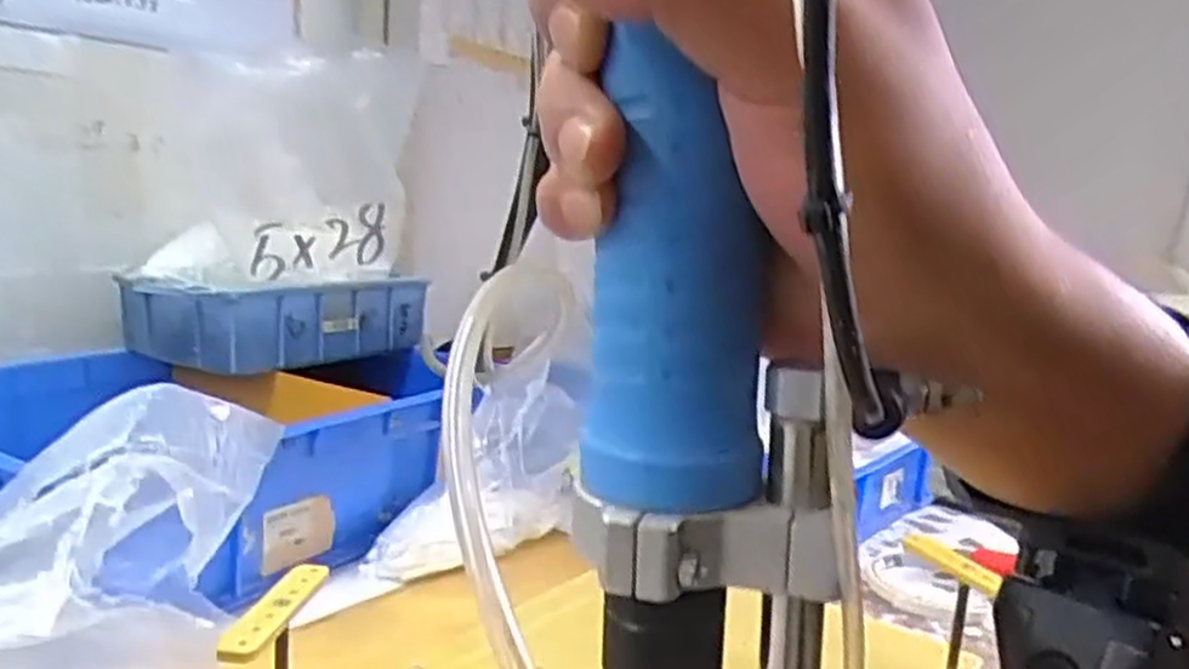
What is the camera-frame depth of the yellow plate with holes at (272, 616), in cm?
34.2
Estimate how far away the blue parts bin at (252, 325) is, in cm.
69.8
